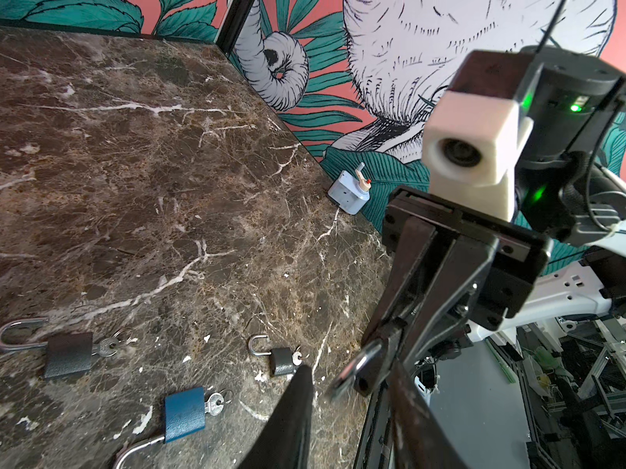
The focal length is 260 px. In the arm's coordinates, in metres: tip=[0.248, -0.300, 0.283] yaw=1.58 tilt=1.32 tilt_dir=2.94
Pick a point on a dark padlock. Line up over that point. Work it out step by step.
Dark padlock: at (286, 360)
Spot straight below the gripper: (157, 459)
Gap right in the image ~ 0.109 m
Gap up in the image ~ 0.102 m
Image right, in the arm's axes = (cos(yaw), sin(yaw)) = (cos(1.58), sin(1.58)) = (-0.009, 1.000)
Image up, in the arm's axes = (-sin(yaw), cos(yaw)) = (-1.000, -0.009)
Move = gap right * image right + gap up * image up = 0.109 * (-0.009, 1.000) + 0.102 * (-1.000, -0.009) = (-0.103, 0.108) m
New position = tip + move = (0.248, -0.300) + (-0.103, 0.108) = (0.145, -0.192) m
Length of the move = sqrt((-0.103)**2 + 0.108**2) = 0.149 m
Lined up already (within 0.02 m)? 0.149 >= 0.02, so no
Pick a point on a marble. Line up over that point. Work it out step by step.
Marble: at (160, 220)
Spot straight below the gripper: (157, 459)
Gap right in the image ~ -0.099 m
Gap up in the image ~ 0.224 m
Image right, in the arm's axes = (cos(yaw), sin(yaw)) = (cos(1.58), sin(1.58)) = (-0.009, 1.000)
Image up, in the arm's axes = (-sin(yaw), cos(yaw)) = (-1.000, -0.009)
Move = gap right * image right + gap up * image up = -0.099 * (-0.009, 1.000) + 0.224 * (-1.000, -0.009) = (-0.223, -0.101) m
New position = tip + move = (0.248, -0.300) + (-0.223, -0.101) = (0.025, -0.401) m
Length of the move = sqrt((-0.223)**2 + (-0.101)**2) = 0.245 m
Lined up already (within 0.02 m)? 0.245 >= 0.02, so no
